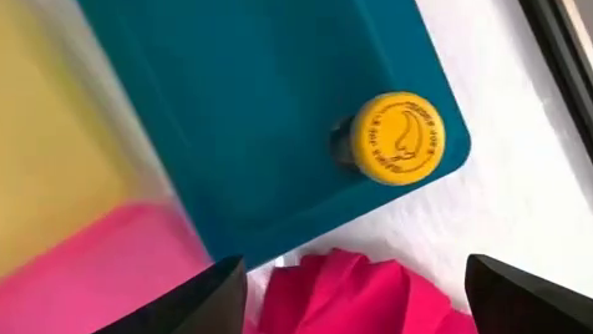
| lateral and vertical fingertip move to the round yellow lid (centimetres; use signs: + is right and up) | [2.9, 1.8] |
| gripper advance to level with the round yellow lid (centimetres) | 11.8 |
